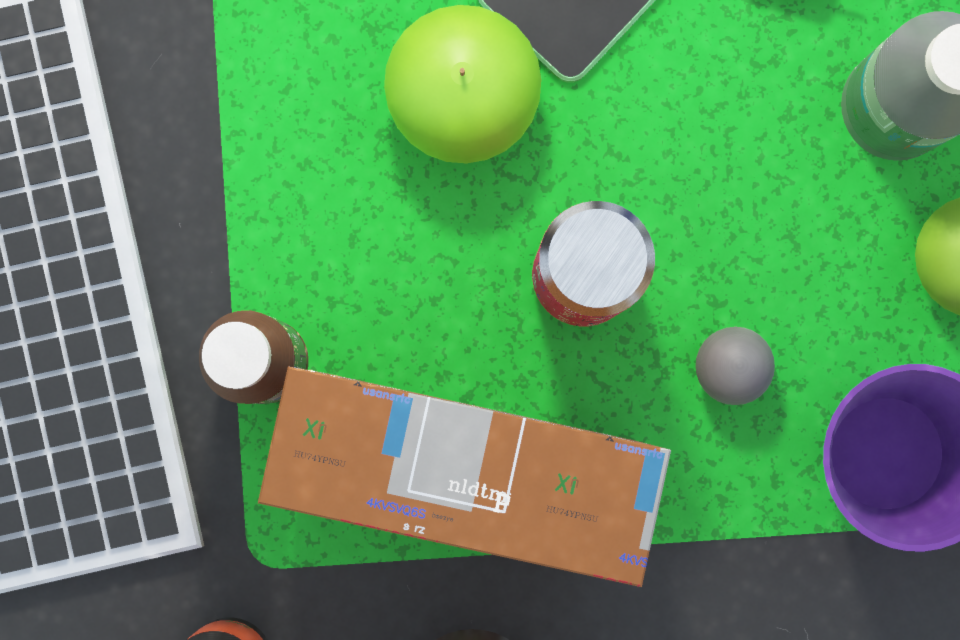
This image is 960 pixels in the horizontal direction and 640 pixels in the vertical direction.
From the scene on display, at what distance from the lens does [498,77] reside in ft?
3.43

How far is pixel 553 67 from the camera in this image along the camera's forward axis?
3.631ft

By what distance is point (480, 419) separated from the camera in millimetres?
896

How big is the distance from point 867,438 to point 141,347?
375mm

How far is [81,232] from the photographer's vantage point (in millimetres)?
1095

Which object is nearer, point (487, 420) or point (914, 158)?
point (487, 420)

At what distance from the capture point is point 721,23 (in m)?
1.12

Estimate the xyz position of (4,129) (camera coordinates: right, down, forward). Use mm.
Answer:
(-243, -97, 1097)

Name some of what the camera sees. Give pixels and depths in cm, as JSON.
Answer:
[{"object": "box", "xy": [464, 476], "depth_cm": 89.5}, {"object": "bottle", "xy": [250, 357], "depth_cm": 96.9}]

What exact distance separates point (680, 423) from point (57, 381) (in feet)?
1.05

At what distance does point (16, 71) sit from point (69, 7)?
0.140 feet

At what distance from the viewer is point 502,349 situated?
1109 millimetres

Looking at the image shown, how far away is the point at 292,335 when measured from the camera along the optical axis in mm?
1047

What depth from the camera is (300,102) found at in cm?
111.4

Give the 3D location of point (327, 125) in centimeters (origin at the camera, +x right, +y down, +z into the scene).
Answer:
(-7.9, -10.1, 111.4)

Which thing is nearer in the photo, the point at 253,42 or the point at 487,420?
the point at 487,420

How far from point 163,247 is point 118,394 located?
0.262 feet

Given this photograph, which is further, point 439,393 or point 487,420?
point 439,393
